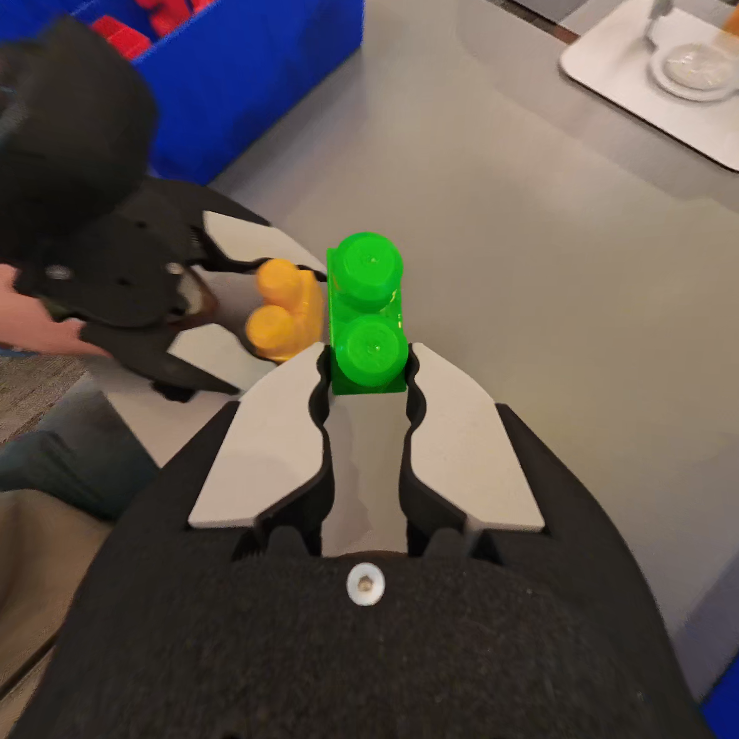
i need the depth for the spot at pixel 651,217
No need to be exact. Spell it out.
Twenty-eight centimetres.
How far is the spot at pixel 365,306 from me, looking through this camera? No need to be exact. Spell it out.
Twelve centimetres.
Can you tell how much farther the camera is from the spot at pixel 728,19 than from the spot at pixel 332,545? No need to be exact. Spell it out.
Thirteen centimetres.
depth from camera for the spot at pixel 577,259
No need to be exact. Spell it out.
Twenty-seven centimetres.
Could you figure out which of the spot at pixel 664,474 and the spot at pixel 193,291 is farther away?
The spot at pixel 664,474.
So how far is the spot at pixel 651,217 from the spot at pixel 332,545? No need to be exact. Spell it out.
Thirty-eight centimetres.
